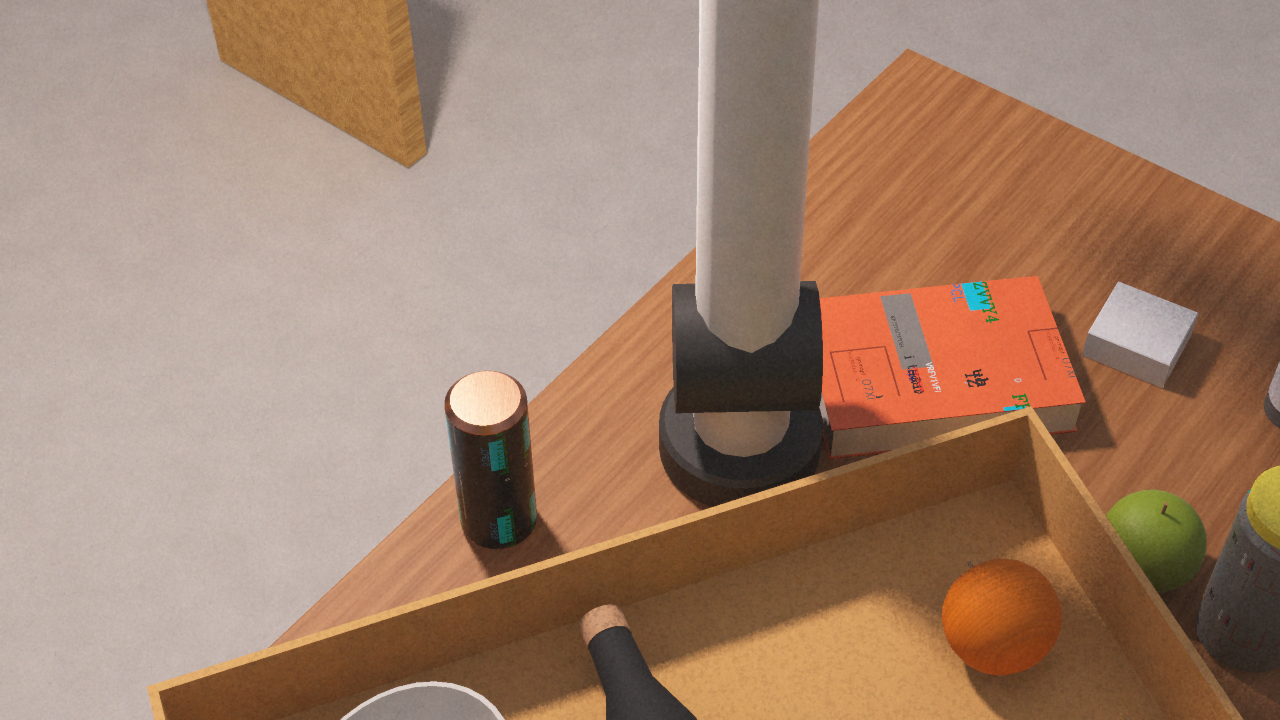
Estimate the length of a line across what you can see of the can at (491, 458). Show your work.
Actual size: about 5.2 cm
Edge pixels: (452, 464), (531, 454)
Size in the image = sqrt((531 - 452)^2 + (464 - 454)^2) = 80 px
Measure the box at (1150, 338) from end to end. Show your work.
Actual size: about 6.6 cm
Edge pixels: (1097, 316), (1182, 351)
Size in the image = sqrt((1182 - 1097)^2 + (351 - 316)^2) = 92 px
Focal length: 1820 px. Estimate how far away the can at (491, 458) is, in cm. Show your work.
Depth = focal length * actual size / size in the image = 1820 * 5.2 / 80 = 118.3 cm
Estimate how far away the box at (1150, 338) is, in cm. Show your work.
Depth = focal length * actual size / size in the image = 1820 * 6.6 / 92 = 130.6 cm
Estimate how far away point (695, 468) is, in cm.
124.8
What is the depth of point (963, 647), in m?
1.141
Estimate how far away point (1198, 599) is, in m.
1.216
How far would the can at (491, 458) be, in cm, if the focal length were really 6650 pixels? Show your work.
Depth = focal length * actual size / size in the image = 6650 * 5.2 / 80 = 432.2 cm
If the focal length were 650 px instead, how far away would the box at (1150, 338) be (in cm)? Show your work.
Depth = focal length * actual size / size in the image = 650 * 6.6 / 92 = 46.6 cm
